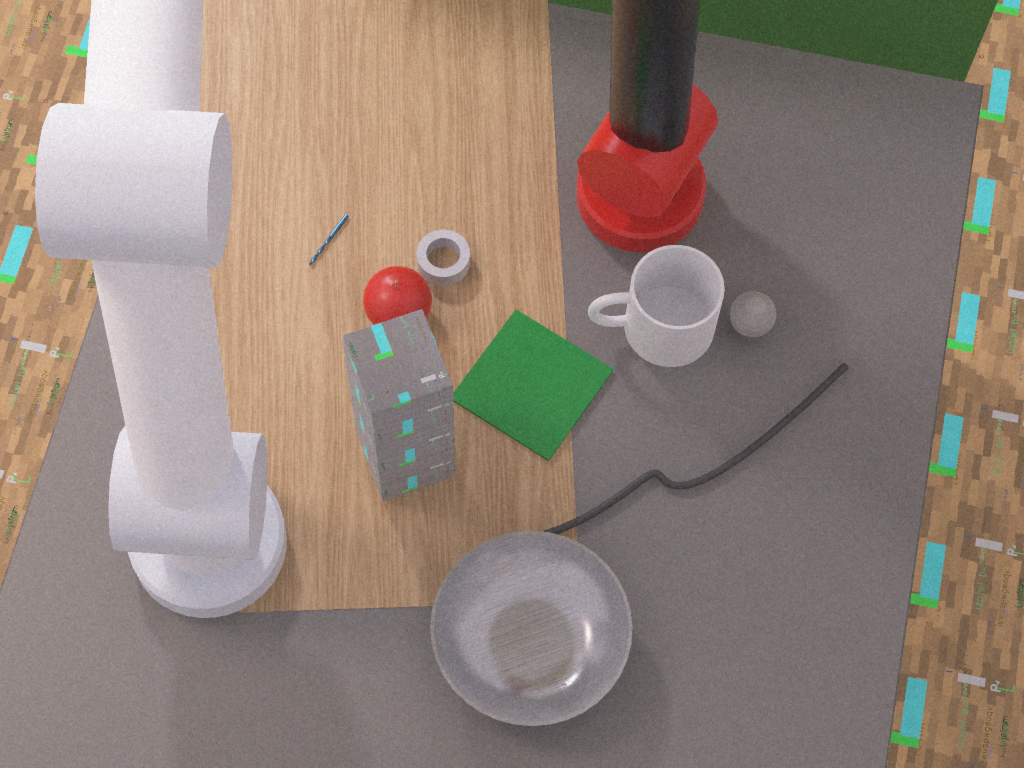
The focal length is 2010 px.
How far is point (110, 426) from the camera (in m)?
1.826
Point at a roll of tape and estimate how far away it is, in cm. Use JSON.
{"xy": [443, 273], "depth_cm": 187.1}
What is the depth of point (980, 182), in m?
2.924
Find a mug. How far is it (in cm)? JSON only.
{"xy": [668, 305], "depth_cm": 187.9}
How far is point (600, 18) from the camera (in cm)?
200.9
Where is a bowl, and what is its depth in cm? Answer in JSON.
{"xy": [531, 628], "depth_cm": 175.2}
